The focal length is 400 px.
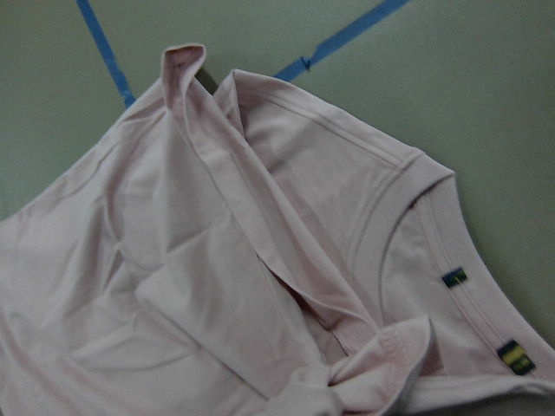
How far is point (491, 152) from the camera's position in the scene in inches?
9.04

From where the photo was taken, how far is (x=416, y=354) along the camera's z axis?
0.707ft

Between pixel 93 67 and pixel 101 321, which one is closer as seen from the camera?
pixel 101 321

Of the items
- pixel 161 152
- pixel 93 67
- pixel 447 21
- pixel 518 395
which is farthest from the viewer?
pixel 93 67

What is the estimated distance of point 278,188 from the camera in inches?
10.31

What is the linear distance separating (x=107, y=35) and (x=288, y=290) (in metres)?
0.245

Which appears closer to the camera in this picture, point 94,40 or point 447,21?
point 447,21

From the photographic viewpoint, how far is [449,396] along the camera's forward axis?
0.697 feet

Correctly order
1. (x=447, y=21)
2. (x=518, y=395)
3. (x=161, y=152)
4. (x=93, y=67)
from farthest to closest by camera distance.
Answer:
(x=93, y=67), (x=161, y=152), (x=447, y=21), (x=518, y=395)

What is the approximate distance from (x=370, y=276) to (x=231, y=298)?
9.1 cm

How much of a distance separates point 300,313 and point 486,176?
0.445 feet

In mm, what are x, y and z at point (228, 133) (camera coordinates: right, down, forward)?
(-34, -50, 274)

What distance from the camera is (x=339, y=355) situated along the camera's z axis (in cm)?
24.1

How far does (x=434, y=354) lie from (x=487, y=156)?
117mm

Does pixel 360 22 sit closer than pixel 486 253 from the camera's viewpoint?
No

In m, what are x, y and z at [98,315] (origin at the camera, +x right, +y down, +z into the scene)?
(-0.132, 0.080, 0.295)

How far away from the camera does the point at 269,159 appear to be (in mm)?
266

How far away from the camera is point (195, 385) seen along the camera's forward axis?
0.875 feet

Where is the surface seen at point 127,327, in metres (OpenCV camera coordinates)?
(-0.108, 0.086, 0.287)

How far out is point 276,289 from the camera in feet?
0.833

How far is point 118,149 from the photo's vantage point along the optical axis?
11.86 inches

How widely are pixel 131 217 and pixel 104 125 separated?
0.077 metres

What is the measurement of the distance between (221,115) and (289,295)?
0.421 feet
